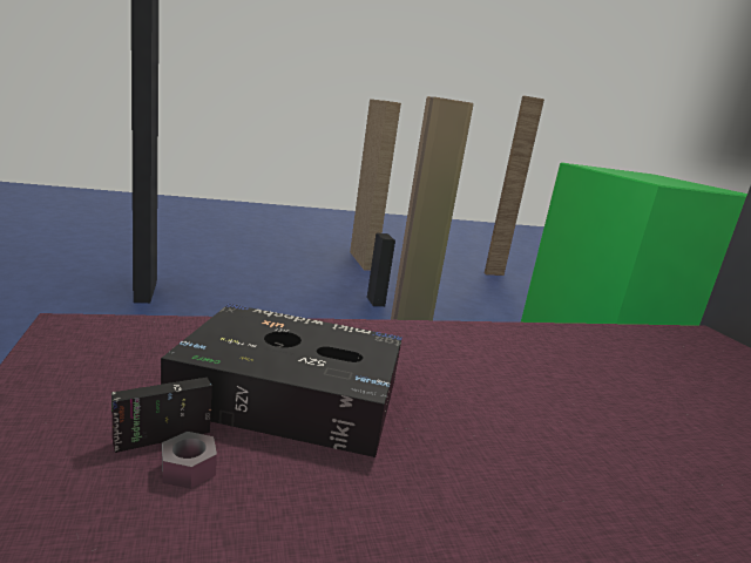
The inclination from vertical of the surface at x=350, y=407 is 0 degrees.
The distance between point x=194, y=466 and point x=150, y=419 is 0.06m.
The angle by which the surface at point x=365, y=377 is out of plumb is 90 degrees.
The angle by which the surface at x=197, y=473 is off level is 90 degrees.
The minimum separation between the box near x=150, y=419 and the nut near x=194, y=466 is 0.02m.
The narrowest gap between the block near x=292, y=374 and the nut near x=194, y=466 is 0.05m.
